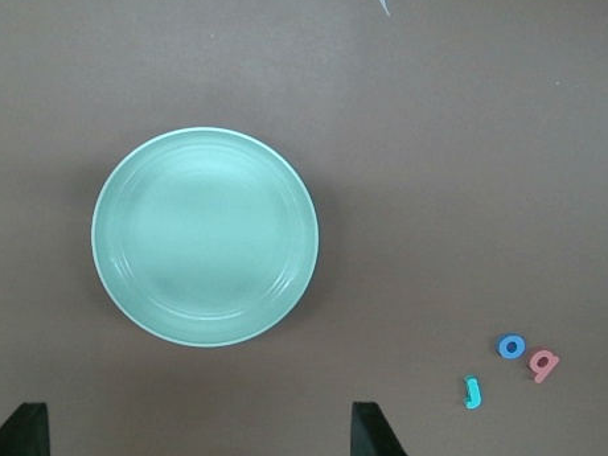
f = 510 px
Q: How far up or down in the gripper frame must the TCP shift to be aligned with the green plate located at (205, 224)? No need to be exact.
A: up: 3 cm
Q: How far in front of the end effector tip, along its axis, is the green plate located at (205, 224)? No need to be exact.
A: 31 cm
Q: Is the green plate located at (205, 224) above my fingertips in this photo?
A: yes
